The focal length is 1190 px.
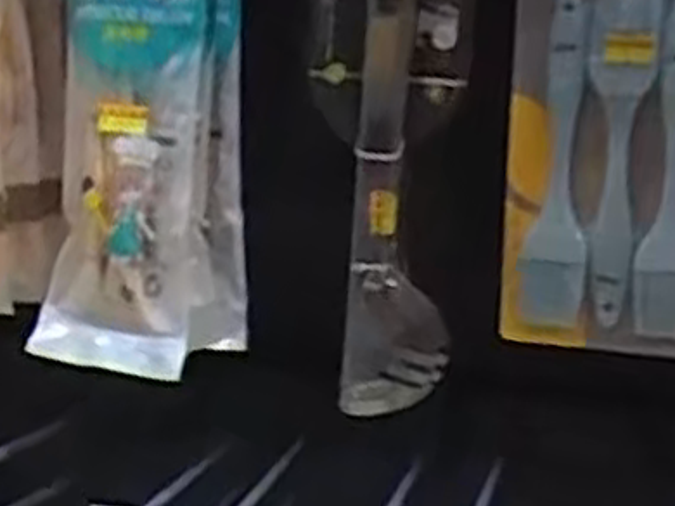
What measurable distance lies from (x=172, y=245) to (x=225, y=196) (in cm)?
5.8

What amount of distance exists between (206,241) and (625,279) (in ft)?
0.69

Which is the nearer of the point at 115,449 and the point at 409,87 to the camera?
the point at 409,87

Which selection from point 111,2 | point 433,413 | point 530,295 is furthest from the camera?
point 433,413

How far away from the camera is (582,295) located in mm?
608

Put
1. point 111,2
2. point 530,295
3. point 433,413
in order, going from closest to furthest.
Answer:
point 111,2
point 530,295
point 433,413

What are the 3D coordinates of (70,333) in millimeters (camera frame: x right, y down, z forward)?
(-128, 38, 566)

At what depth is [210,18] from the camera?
0.56m

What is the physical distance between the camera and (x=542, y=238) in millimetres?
603

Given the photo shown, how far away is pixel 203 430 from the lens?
0.89 metres

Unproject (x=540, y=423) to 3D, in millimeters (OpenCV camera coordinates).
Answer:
(139, 117, 821)

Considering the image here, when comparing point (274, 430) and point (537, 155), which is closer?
point (537, 155)

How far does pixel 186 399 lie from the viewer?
0.86 metres

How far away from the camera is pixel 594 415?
806 mm

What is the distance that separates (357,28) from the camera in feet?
1.88

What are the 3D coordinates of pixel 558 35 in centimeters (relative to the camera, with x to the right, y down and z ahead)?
(10.9, -10.8, 59.4)

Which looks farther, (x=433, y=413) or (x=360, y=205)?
(x=433, y=413)

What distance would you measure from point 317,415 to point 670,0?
1.369ft

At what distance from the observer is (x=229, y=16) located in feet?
1.90

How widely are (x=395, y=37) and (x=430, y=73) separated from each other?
2.4cm

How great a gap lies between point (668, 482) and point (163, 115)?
478 mm

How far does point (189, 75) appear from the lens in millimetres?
544

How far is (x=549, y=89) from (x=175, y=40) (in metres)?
0.20
